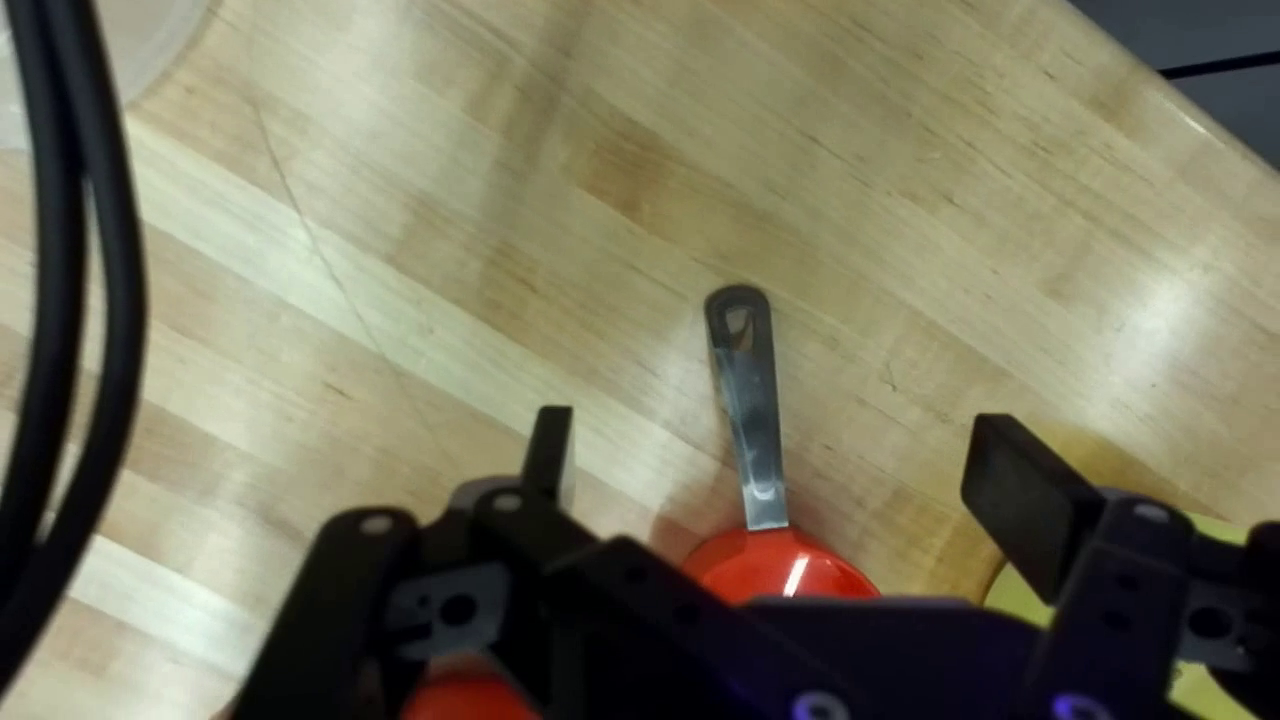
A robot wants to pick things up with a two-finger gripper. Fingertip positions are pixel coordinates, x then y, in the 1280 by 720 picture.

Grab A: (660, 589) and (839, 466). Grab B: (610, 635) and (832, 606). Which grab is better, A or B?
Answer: A

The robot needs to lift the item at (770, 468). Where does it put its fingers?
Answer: [[692, 437], [805, 426]]

